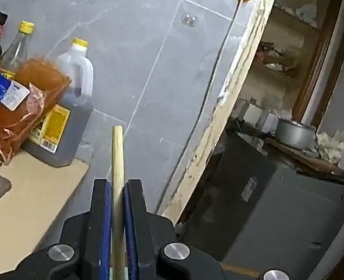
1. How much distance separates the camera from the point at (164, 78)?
0.682 m
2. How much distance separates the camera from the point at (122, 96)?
0.684 m
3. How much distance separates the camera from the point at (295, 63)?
2.019 m
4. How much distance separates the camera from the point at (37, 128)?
0.592 m
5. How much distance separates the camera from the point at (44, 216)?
0.445 m
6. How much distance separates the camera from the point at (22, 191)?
0.477 m
